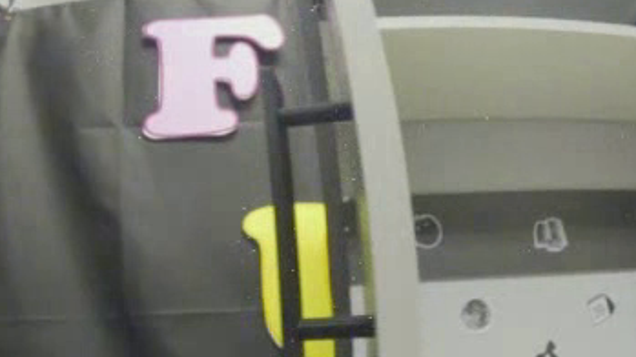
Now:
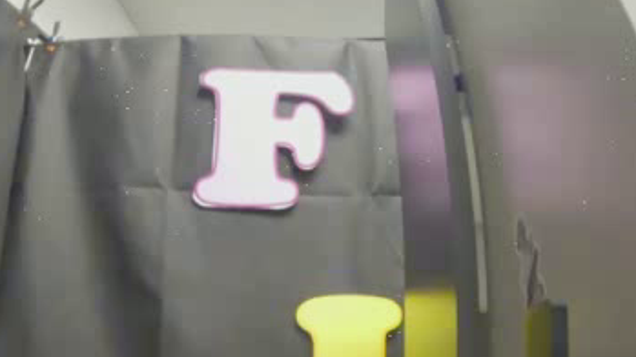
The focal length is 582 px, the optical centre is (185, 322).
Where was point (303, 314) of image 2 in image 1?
[249, 224]
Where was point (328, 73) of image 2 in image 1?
[260, 16]
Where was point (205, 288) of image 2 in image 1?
[159, 210]
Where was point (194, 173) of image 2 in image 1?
[142, 112]
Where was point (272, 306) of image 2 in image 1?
[221, 220]
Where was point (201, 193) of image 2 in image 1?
[150, 128]
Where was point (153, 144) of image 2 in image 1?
[105, 90]
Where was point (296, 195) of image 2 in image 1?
[235, 122]
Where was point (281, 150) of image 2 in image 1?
[220, 85]
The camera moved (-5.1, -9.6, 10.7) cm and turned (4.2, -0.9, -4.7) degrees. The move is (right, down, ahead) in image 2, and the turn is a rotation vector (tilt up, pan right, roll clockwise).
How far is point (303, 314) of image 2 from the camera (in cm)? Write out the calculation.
In image 1: (249, 224)
Lens distortion: too large to triangulate
Depth by eye ≈ 92.2 cm
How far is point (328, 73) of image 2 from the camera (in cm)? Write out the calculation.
In image 1: (260, 16)
Lens distortion: too large to triangulate
Depth by eye ≈ 105.0 cm
